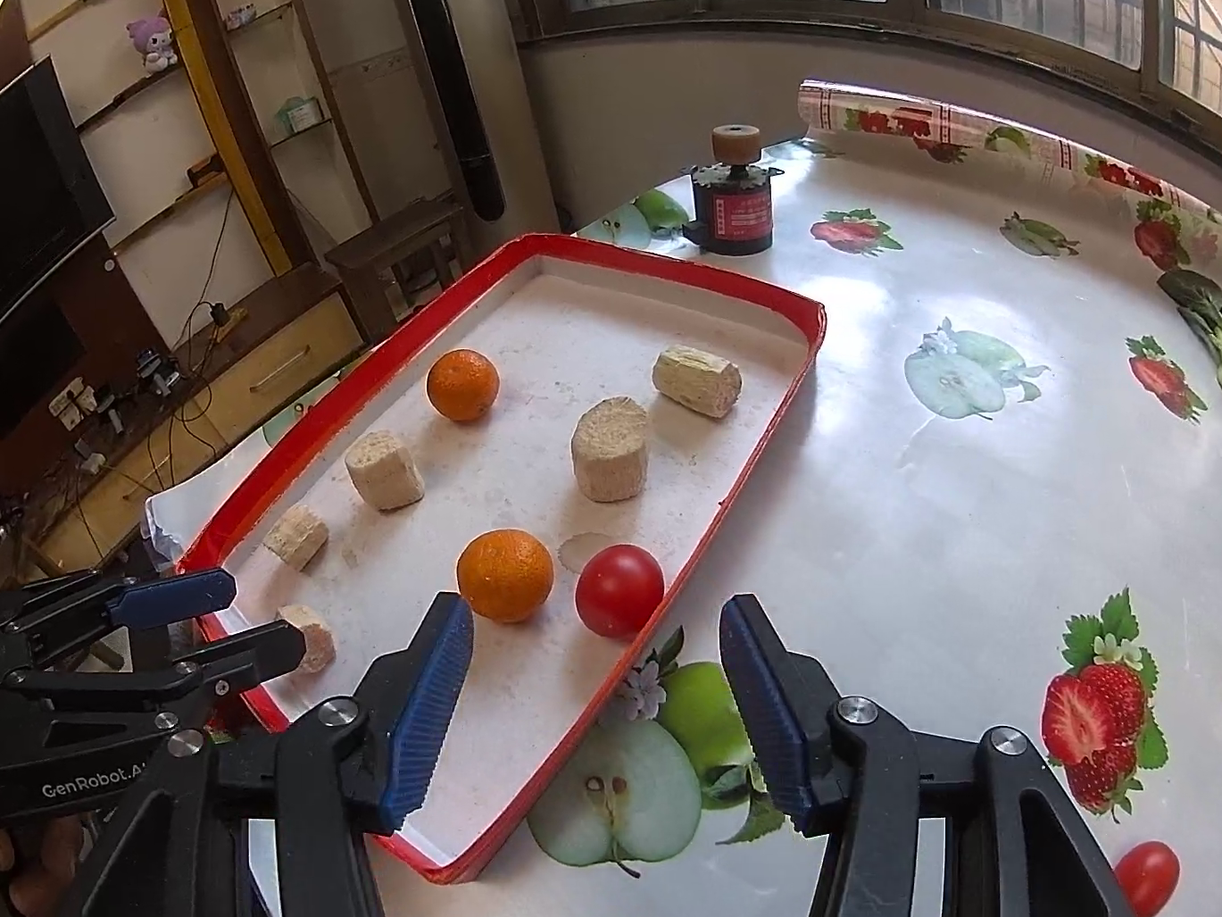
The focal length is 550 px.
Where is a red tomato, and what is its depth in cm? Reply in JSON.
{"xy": [620, 583], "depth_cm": 17.7}
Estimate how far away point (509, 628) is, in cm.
20.0
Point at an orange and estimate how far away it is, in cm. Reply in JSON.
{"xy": [506, 567], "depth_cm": 18.4}
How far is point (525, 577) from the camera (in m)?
0.18
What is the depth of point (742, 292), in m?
0.28
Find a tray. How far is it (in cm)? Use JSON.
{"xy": [570, 317], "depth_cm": 32.2}
